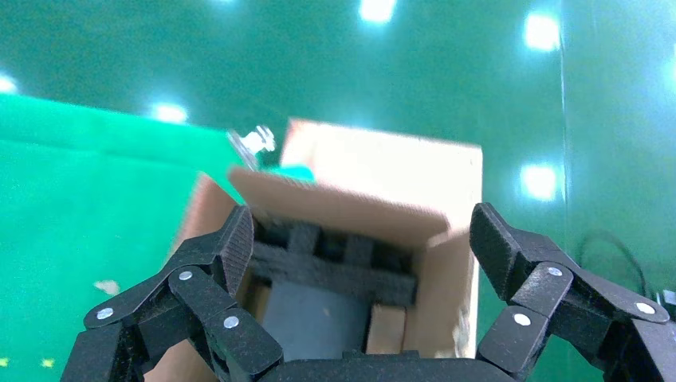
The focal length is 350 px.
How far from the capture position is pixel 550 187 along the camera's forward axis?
520mm

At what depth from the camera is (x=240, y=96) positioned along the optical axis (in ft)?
1.758

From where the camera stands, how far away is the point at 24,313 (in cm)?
46.8

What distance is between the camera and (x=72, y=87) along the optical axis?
1.752 ft

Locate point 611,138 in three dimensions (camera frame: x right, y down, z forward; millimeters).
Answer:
(422, -87, 535)

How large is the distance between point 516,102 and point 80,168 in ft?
2.194

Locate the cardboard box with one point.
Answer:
[387, 330]

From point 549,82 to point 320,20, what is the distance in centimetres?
38.2

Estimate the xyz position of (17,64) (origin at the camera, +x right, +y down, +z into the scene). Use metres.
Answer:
(-0.506, -0.205, 0.540)

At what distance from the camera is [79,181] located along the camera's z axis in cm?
50.2

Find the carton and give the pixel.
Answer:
(342, 209)

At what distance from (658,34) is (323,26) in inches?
21.91

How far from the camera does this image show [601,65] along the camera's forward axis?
1.839 ft

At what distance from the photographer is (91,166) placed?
1.666 feet

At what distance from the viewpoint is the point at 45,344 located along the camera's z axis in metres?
0.462

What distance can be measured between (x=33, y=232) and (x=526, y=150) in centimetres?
73.1
